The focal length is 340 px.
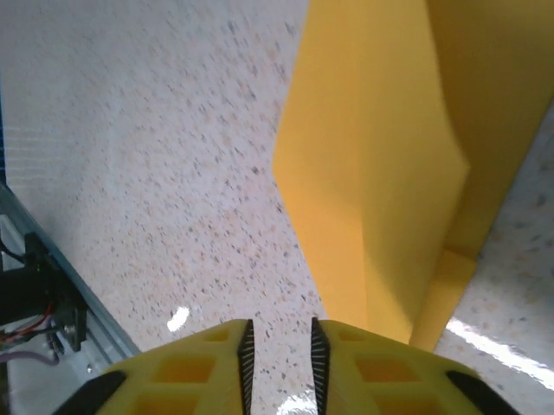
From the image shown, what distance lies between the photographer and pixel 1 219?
0.618m

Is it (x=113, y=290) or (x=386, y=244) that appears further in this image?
(x=113, y=290)

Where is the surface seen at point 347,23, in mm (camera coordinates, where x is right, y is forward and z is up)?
(27, 130, 72)

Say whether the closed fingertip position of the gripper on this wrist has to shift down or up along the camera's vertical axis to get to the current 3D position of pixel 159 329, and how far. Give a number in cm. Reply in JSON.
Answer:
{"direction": "down", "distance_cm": 5.8}

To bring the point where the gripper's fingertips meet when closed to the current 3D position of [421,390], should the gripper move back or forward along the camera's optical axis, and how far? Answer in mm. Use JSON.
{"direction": "back", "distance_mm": 36}

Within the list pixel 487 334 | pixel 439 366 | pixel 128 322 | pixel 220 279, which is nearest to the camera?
pixel 439 366

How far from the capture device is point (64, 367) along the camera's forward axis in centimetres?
44.4

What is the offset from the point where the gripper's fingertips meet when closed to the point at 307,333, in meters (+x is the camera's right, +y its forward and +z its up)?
(0.013, 0.069, -0.024)

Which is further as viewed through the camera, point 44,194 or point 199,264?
point 44,194

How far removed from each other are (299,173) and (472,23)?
0.269 ft

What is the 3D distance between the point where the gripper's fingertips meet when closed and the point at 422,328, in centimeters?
5.9

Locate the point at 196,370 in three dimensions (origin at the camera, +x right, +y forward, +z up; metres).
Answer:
(-0.017, 0.069, -0.033)

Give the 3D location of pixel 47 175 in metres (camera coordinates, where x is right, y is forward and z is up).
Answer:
(-0.283, 0.410, 0.044)

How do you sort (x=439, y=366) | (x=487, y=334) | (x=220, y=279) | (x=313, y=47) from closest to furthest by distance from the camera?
(x=439, y=366), (x=487, y=334), (x=313, y=47), (x=220, y=279)

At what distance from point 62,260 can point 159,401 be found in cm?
42.8

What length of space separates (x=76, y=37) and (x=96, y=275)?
0.225m

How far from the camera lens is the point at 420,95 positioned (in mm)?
115

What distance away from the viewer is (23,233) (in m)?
0.518

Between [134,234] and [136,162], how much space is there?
0.059 meters

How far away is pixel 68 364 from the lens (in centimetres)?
42.9

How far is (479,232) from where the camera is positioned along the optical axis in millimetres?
108

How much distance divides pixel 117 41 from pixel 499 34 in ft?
0.835

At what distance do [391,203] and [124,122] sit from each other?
0.723 feet

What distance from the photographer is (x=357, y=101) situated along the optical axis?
0.430 feet

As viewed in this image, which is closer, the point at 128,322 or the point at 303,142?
the point at 303,142

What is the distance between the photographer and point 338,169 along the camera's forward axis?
0.140m

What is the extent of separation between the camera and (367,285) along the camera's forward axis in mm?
137
